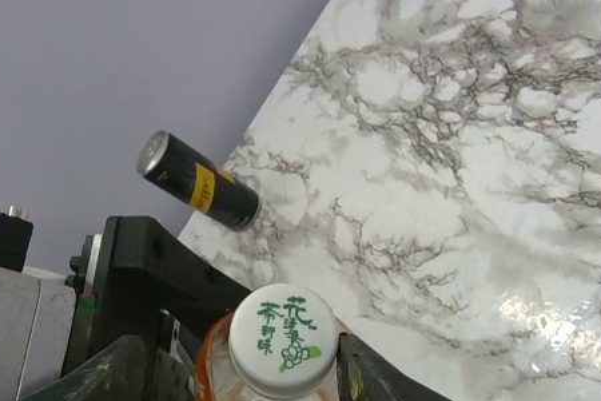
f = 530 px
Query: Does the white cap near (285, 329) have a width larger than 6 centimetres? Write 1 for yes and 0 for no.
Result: 0
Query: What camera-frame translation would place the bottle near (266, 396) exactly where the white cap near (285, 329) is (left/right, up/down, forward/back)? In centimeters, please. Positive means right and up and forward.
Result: 0.5, 1.9, -0.4
